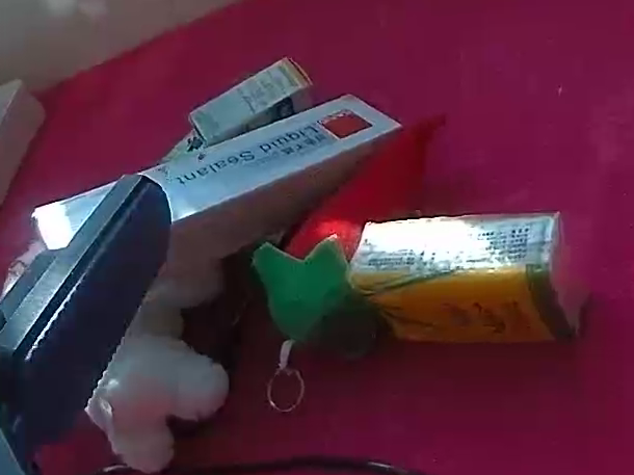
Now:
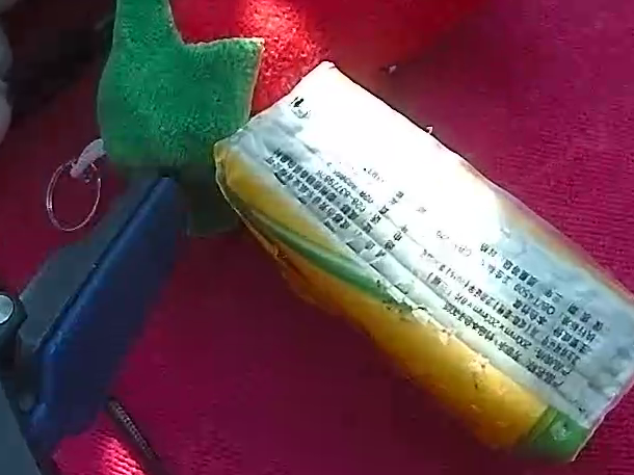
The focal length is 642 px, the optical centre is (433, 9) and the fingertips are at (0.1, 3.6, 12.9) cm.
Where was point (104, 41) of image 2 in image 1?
[258, 295]
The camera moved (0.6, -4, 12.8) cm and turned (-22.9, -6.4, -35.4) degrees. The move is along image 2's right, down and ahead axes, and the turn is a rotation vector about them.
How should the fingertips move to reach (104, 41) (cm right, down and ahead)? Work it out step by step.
In image 1: (258, 295)
Lens distortion: too large to triangulate
Estimated depth ≈ 16.6 cm
Right of the camera ≈ -9.4 cm
Down from the camera ≈ 0.9 cm
From the fingertips = (right, down, depth) - fingertips = (-9.4, 0.9, 16.6) - (0.1, 3.6, 12.9) = (-9.5, -2.7, 3.7) cm
Would the fingertips close on that exact spot? no
